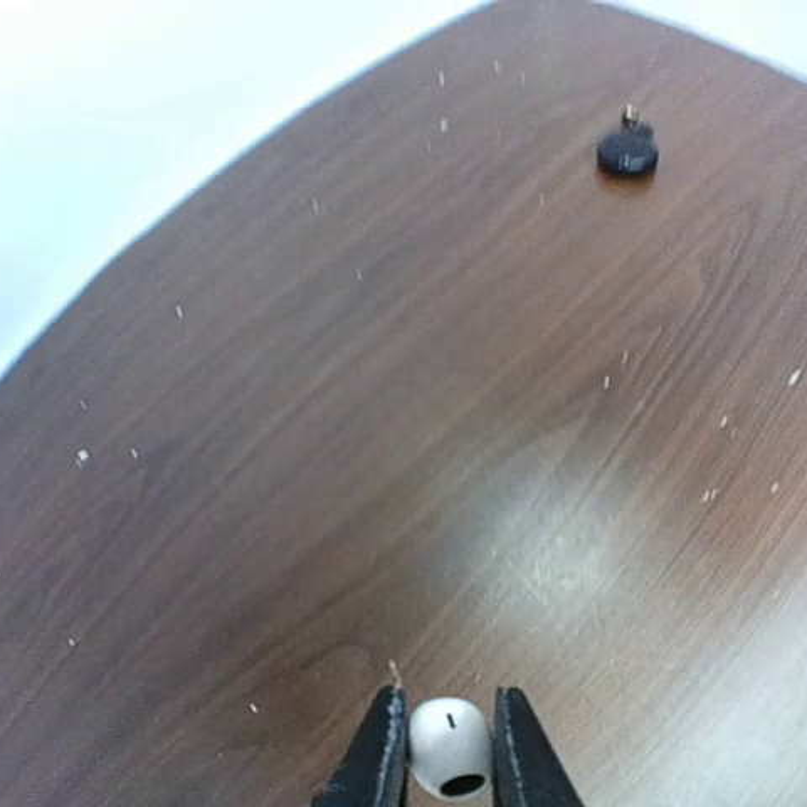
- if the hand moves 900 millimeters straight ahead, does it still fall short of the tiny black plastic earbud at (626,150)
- No
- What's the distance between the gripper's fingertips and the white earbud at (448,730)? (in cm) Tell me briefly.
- The white earbud at (448,730) sits 1.1 centimeters from the gripper's fingertips.
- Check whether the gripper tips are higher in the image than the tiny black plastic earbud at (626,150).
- No.
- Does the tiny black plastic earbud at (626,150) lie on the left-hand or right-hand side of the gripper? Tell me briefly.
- Relative to the gripper, the tiny black plastic earbud at (626,150) is on the right.
